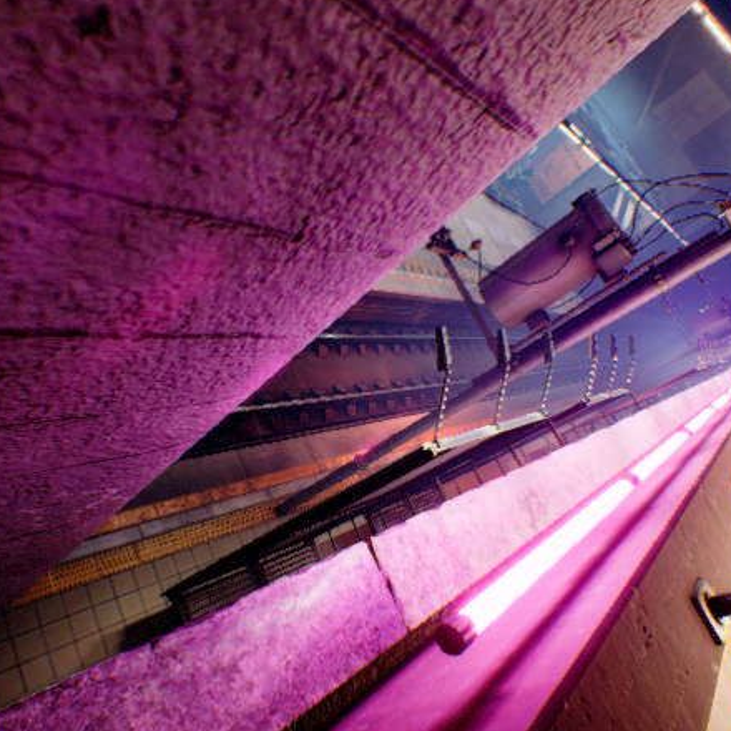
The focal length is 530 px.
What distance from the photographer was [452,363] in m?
22.1

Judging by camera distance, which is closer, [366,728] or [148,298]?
[148,298]

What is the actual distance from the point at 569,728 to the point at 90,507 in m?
2.00

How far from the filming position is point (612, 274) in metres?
6.43

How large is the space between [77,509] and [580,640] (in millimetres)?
1991

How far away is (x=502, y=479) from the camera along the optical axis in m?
3.35

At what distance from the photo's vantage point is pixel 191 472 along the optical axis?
9.11 m

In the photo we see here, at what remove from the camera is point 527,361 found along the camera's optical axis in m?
7.04

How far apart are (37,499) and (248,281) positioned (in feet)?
4.32

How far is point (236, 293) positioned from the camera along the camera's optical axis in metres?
1.24

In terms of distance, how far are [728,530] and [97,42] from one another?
395 centimetres

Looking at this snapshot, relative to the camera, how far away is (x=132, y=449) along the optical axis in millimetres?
1827

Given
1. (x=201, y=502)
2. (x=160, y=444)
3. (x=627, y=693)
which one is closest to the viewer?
(x=627, y=693)

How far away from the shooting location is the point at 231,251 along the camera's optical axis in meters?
1.09

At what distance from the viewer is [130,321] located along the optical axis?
1132 mm

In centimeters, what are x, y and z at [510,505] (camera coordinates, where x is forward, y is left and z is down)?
(324, -87, 86)

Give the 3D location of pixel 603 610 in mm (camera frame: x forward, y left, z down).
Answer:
(1743, -777, 810)

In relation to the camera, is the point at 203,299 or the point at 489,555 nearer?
the point at 203,299

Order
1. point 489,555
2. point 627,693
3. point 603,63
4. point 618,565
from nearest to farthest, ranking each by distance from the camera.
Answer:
point 603,63 → point 627,693 → point 618,565 → point 489,555

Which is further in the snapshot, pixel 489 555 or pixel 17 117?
pixel 489 555

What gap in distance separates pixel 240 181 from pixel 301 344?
0.88 meters

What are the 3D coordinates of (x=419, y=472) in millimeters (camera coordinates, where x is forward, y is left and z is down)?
(6228, -616, 1281)

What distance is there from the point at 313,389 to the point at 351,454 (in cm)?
285
